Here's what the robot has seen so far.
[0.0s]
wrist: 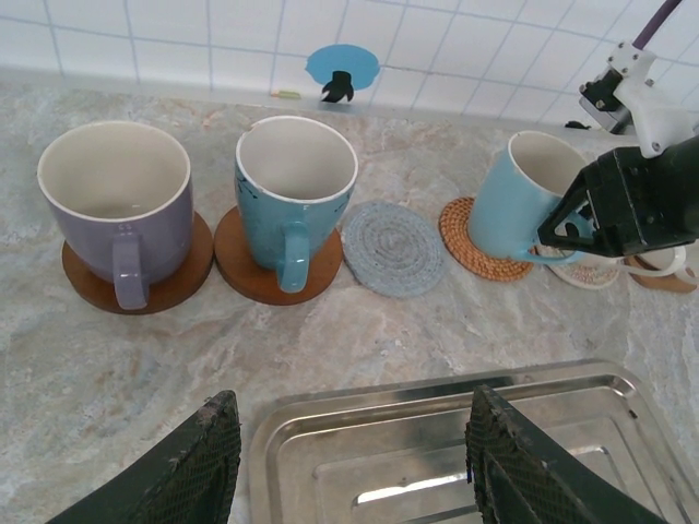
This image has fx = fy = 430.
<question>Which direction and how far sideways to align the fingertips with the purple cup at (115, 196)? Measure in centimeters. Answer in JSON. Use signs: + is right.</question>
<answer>{"right_cm": -18.1}</answer>
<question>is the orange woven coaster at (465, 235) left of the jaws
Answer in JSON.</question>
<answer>{"result": false}</answer>
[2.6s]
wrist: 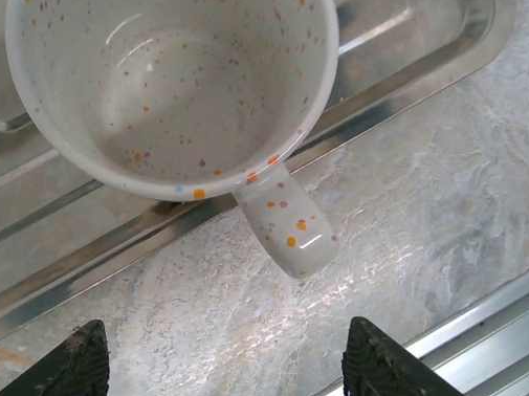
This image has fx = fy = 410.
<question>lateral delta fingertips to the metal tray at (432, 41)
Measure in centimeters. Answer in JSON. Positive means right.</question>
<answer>{"right_cm": 10.9}</answer>
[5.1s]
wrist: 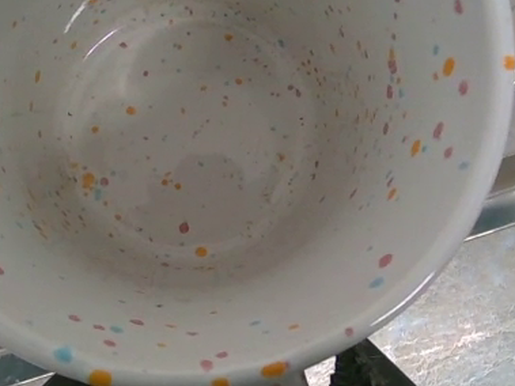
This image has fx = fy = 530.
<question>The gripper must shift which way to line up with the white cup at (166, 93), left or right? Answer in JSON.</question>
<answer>{"result": "left"}</answer>
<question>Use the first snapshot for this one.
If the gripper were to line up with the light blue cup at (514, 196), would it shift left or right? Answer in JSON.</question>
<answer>{"result": "right"}</answer>
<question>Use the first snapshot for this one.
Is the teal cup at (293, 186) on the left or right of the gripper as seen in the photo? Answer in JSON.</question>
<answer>{"result": "left"}</answer>
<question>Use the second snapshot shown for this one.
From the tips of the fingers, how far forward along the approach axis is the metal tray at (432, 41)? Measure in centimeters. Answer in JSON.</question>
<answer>{"result_cm": 16.0}</answer>
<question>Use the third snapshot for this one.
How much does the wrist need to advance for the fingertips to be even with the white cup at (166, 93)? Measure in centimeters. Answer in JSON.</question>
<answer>{"result_cm": 7.5}</answer>
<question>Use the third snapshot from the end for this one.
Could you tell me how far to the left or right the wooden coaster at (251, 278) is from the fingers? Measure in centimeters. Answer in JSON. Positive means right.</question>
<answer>{"right_cm": -8.0}</answer>
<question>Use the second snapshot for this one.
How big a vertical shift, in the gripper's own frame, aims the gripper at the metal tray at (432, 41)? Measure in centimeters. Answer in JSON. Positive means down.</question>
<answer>{"down_cm": -4.9}</answer>
